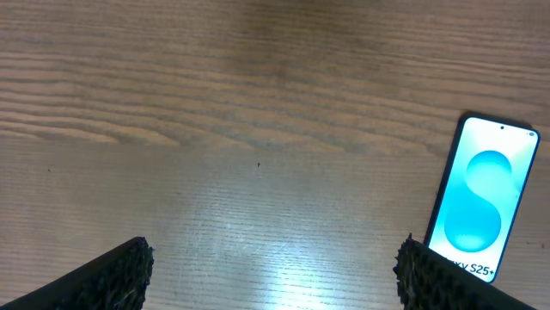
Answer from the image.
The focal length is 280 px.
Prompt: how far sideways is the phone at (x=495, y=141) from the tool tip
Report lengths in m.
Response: Right 0.208 m.

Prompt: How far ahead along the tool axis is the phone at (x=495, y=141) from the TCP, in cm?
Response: ~17.2 cm.

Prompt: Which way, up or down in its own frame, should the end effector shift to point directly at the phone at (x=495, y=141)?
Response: Down.

